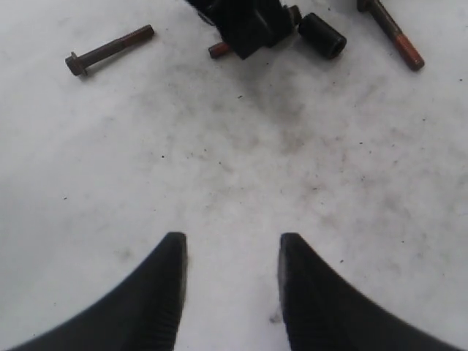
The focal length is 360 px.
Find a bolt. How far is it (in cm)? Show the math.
Position in the image: (77, 63)
Endpoints: (69, 67), (151, 37)
Span in pixels = √((151 − 69)² + (67 − 37)²) = 87 px
True span ≈ 7.0 cm
Depth = focal length × true span / span in pixels = 360 × 7.0 / 87 = 29.0 cm
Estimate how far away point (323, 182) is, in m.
0.235
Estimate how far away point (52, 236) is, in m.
0.250
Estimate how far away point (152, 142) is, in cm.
26.5
